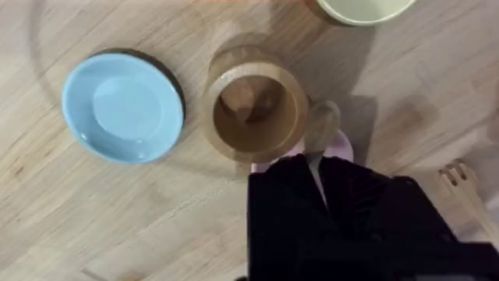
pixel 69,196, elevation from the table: 0.0 inches
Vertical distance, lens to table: 7.9 inches
